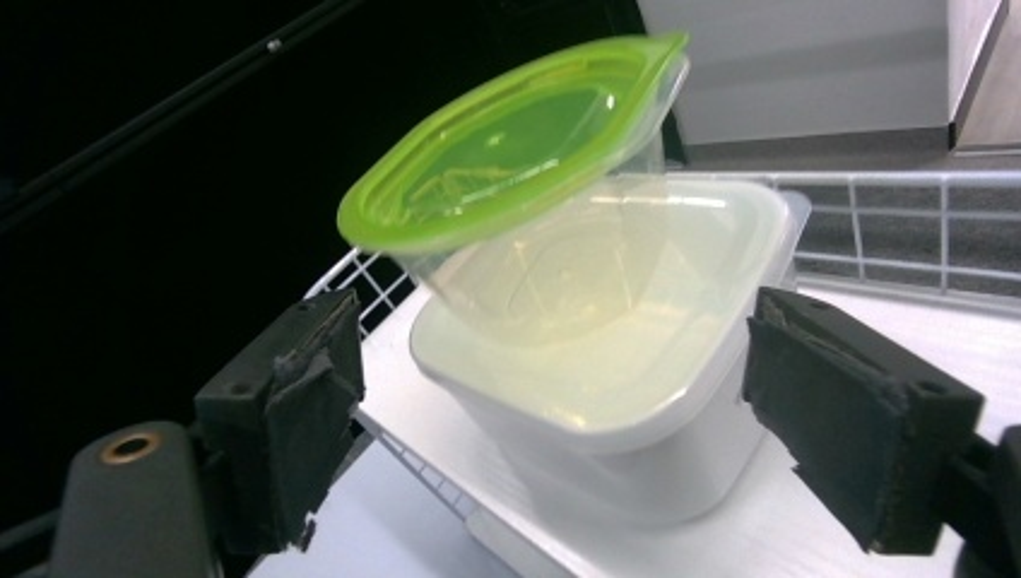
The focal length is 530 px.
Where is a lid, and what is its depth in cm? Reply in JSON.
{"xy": [608, 388], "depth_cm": 14.5}
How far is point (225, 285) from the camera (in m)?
1.059
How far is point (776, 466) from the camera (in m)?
0.171
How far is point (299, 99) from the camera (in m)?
1.081
